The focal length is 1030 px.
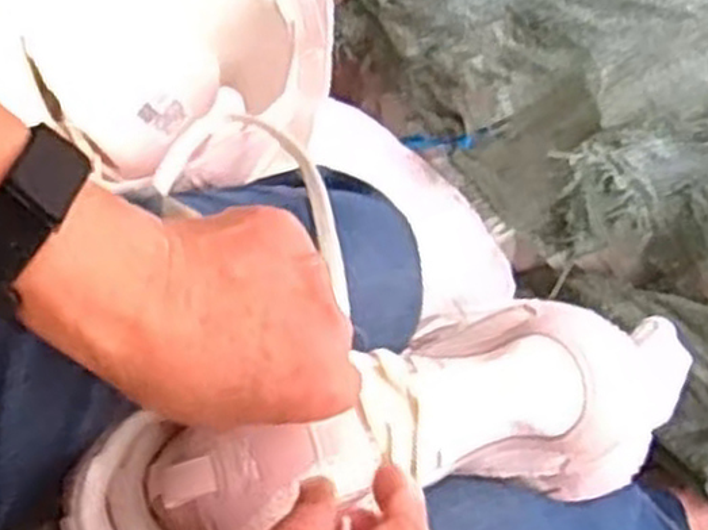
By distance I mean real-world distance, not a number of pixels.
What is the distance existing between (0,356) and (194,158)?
137 mm

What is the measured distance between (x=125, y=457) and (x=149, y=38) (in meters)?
0.227

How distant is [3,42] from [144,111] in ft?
0.272

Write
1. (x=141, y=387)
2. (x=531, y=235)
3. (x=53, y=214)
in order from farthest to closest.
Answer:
(x=531, y=235)
(x=141, y=387)
(x=53, y=214)

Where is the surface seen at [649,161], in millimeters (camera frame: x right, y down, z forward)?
(197, -69, 699)

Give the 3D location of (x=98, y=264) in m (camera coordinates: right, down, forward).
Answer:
(-0.079, 0.000, 0.314)

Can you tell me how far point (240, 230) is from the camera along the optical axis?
1.160 feet

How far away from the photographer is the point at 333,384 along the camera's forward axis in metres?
0.346

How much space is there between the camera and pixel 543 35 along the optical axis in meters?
0.736

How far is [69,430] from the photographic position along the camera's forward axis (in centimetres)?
43.5

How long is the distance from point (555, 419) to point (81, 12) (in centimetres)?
31.1

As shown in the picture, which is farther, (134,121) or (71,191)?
(134,121)

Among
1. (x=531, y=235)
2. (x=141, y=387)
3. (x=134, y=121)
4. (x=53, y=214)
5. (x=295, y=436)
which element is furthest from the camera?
(x=531, y=235)

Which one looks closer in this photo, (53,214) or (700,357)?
(53,214)

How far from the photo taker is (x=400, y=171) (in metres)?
0.799

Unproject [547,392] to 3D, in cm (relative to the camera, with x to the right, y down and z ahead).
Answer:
(8.0, 5.3, 43.2)

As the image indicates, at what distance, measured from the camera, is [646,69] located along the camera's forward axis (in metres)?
0.704

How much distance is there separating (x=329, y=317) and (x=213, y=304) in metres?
0.041

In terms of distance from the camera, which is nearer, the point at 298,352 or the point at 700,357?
the point at 298,352

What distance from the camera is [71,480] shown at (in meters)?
0.435

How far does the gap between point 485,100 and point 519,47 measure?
0.044 meters

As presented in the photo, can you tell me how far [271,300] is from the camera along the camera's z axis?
1.135 feet

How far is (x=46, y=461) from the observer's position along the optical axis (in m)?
0.437
